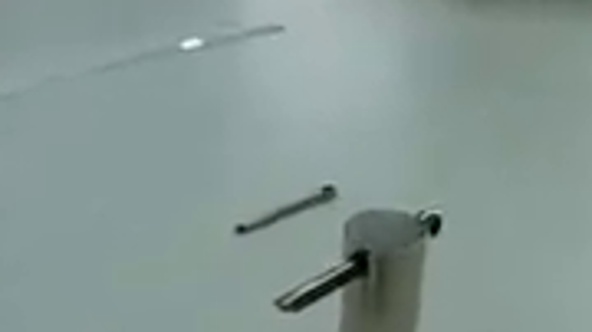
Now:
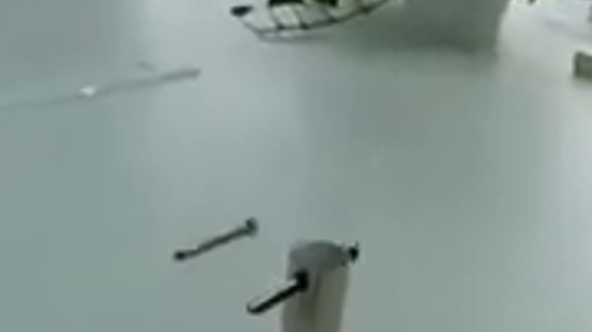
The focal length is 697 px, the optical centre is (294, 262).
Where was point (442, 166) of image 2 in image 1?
[553, 117]
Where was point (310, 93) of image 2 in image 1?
[407, 45]
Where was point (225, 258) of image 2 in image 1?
[294, 230]
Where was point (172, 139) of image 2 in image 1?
[247, 99]
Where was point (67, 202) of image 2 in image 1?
[121, 173]
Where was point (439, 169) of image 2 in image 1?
[549, 121]
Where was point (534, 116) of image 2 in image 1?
out of view
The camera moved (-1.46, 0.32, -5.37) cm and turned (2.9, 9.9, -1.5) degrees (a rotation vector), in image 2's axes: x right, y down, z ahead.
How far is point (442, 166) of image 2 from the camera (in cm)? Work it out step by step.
Match in image 1: (553, 117)
Lens distortion: too large to triangulate
Estimated depth ≈ 47.5 cm
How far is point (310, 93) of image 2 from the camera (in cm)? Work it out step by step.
Match in image 1: (407, 45)
Lens distortion: too large to triangulate
Estimated depth ≈ 58.7 cm
